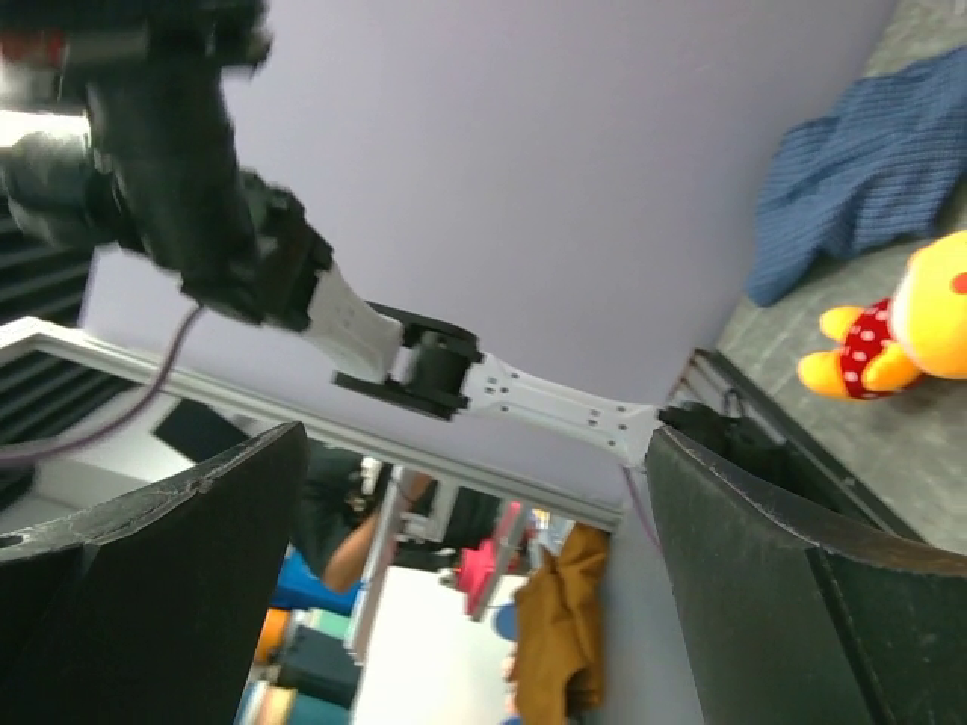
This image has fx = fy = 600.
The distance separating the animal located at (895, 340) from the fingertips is 16.8 inches.
